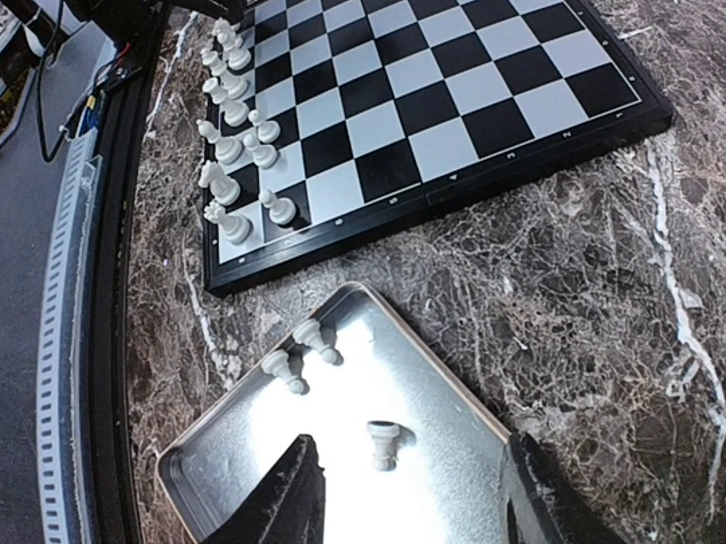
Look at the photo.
Question: Gripper needs to face the pawn @ (266, 155). What's the shift across and up/down?
A: left by 3.6 in, then up by 0.3 in
B: right by 3.6 in, then up by 0.3 in
Answer: A

Question: In the wrist view, how should the gripper be shifted to sit in line with the board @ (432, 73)?
A: right by 0.5 in, then up by 2.1 in
B: right by 0.5 in, then down by 2.1 in
Answer: A

Question: How should the jaws travel relative to themselves to get to the metal tray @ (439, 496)?
A: right by 0.5 in, then up by 4.0 in, then forward by 1.9 in
B: right by 0.5 in, then down by 4.0 in, then forward by 1.9 in
Answer: B

Question: What is the forward (approach-axis) distance from the jaw tips to the board?
A: 5.5 in
B: 8.7 in
Answer: B

Question: Along the tool's pointing axis, how far past the tip is the pawn @ (266, 155)?
A: 8.0 in
B: 5.3 in
Answer: A

